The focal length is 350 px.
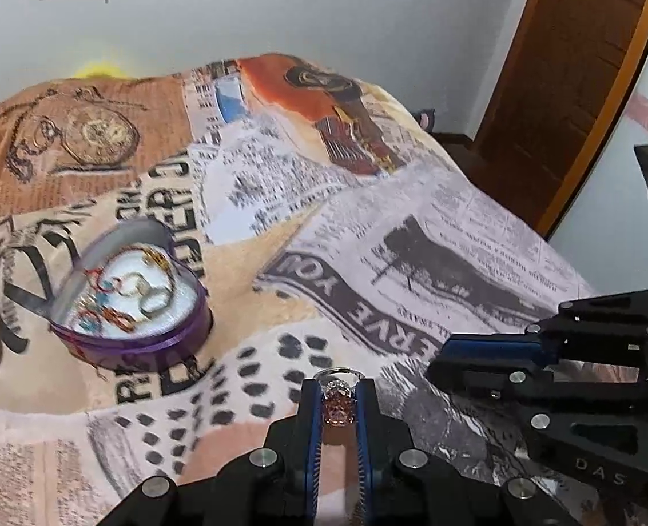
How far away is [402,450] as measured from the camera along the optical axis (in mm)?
77

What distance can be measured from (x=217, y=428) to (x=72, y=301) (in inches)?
5.11

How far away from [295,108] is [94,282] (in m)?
0.491

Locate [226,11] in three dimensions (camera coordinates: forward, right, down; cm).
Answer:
(104.3, -37.3, -96.2)

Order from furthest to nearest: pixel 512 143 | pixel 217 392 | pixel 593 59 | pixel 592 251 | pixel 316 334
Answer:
pixel 512 143 > pixel 593 59 > pixel 592 251 > pixel 316 334 > pixel 217 392

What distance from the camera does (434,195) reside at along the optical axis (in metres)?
0.347

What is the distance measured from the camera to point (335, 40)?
1.335 metres

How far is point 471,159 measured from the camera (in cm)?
199.4

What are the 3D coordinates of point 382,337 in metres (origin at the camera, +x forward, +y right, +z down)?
(0.185, 0.032, 0.040)

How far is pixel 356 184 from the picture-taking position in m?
0.315

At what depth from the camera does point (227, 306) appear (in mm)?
219

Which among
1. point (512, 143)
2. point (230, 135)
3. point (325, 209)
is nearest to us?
point (325, 209)

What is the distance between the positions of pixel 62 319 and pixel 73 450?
0.078 metres

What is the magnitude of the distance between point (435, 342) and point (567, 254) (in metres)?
1.244

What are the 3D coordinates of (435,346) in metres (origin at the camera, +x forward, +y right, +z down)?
(0.181, 0.061, 0.045)

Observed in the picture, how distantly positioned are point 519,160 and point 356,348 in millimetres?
2041

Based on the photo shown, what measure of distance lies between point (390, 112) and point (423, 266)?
0.475 meters

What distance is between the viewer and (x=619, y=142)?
0.803m

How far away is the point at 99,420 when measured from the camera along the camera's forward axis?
0.153 meters

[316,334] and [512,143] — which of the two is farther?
[512,143]

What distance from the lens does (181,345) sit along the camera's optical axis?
18.1 cm

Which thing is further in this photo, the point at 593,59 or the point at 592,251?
the point at 593,59

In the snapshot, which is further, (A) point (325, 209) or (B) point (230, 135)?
(B) point (230, 135)
